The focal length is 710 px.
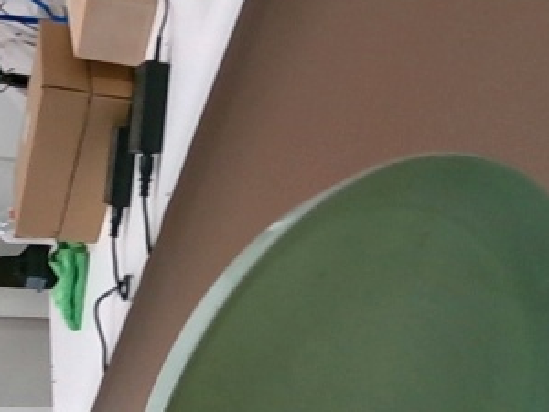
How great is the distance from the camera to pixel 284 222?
0.549 feet

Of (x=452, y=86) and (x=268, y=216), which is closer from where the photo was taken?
(x=452, y=86)

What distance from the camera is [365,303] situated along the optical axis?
190 millimetres

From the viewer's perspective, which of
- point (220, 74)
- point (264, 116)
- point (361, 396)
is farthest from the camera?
point (220, 74)

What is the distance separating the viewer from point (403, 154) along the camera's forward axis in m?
0.367

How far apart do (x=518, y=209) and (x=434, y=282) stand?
30 millimetres

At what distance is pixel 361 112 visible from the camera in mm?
408

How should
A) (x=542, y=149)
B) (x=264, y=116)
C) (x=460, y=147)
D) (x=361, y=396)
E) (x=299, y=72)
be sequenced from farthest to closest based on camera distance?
(x=264, y=116)
(x=299, y=72)
(x=460, y=147)
(x=542, y=149)
(x=361, y=396)

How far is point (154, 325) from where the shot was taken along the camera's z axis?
733 millimetres

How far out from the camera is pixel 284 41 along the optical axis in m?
0.510

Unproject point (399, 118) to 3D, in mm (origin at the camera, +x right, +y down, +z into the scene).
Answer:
(63, -45, 374)

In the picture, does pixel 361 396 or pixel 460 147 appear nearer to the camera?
pixel 361 396

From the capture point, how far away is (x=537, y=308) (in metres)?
0.214

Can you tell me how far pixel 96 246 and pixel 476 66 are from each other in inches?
32.41

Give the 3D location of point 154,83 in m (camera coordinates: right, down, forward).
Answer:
(-0.135, -0.137, 0.786)

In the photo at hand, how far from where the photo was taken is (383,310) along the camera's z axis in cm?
19.3

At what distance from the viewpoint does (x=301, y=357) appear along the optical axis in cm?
18.4

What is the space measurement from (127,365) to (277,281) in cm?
68.8

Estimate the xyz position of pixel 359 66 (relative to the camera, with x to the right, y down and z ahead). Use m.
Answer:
(0.048, -0.079, 0.415)

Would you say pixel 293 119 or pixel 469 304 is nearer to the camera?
pixel 469 304

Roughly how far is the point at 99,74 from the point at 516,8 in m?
0.700

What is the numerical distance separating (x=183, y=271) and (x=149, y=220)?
148mm

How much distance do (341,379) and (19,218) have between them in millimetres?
865
